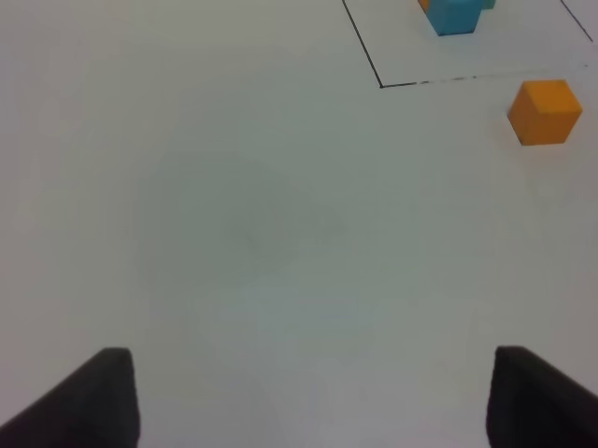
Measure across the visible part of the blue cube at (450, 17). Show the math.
Actual size ≈ 5.1 cm
Endpoints: (428, 17), (478, 17)
Size in the image = 478 - 428 = 50 px
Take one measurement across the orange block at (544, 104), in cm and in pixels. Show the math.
Actual size ≈ 5.4 cm
Endpoints: (543, 80), (547, 143)
Size in the image = sqrt((547 - 543)^2 + (143 - 80)^2) = 63 px
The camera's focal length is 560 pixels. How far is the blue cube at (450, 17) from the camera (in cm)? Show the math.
Depth = focal length * actual size / size in the image = 560 * 5.1 / 50 = 57.1 cm
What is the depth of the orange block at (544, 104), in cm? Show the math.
Depth = focal length * actual size / size in the image = 560 * 5.4 / 63 = 48.0 cm
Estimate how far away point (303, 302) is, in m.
0.391
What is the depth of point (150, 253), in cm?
40.8
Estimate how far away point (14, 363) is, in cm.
35.3
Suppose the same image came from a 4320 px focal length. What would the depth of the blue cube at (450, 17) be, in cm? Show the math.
Depth = focal length * actual size / size in the image = 4320 * 5.1 / 50 = 440.6 cm
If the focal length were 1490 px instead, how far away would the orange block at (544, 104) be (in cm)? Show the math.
Depth = focal length * actual size / size in the image = 1490 * 5.4 / 63 = 127.7 cm
